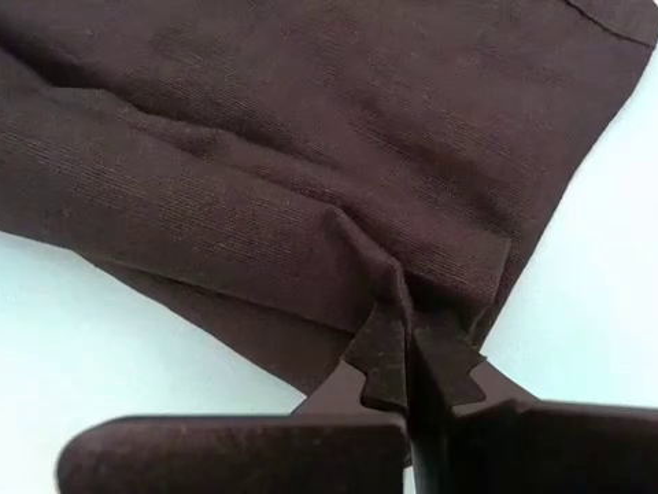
If you stretched a string from pixel [522, 276] straight to pixel [399, 111], how long would it be (centimeters)?

Approx. 5.3 centimetres.

Could you estimate how far the towel @ [250, 151] is from the camera (centimeters)?

Approx. 11.7 centimetres.

What depth does the camera see pixel [130, 398] at (centimeters)?

Approx. 12.2 centimetres.

the depth at pixel [539, 121] (centimeters)?

Approx. 11.4 centimetres.

Which is closer to where the photo was taken from, pixel [103, 393] or pixel [453, 375]?

Pixel [453, 375].

What's the z-distance of pixel [399, 111] from the camera (centimeters)?

Approx. 11.6 centimetres.

